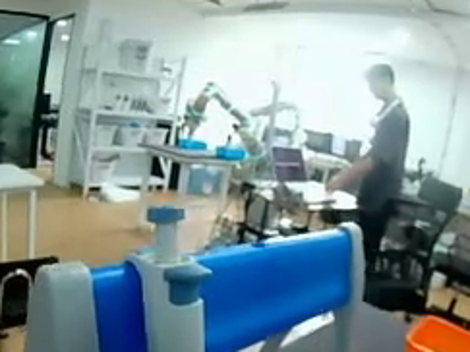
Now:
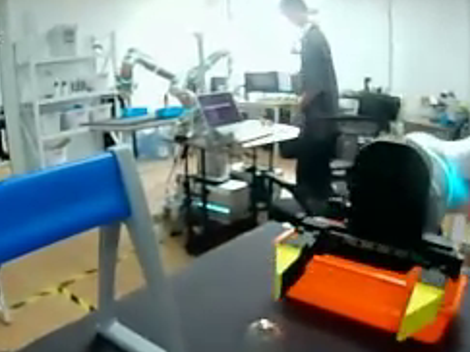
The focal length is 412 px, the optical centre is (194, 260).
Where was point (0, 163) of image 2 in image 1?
[42, 161]
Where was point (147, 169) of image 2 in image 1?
[195, 204]
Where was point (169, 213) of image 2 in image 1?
hidden
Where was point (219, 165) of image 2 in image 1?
[269, 218]
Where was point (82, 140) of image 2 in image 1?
[132, 160]
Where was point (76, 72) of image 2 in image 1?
[139, 90]
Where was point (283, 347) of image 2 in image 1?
out of view
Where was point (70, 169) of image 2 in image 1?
[316, 243]
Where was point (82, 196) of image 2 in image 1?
[319, 277]
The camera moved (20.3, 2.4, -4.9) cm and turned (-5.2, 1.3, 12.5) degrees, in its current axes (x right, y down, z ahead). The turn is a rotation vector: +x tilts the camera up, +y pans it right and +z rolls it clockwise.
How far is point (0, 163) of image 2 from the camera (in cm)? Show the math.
Same point in image 1: (42, 161)
Lens distortion: too large to triangulate
Depth ~ 561.8 cm
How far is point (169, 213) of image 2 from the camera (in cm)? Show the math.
Same point in image 1: hidden, so can't triangulate
Depth ~ 326.5 cm
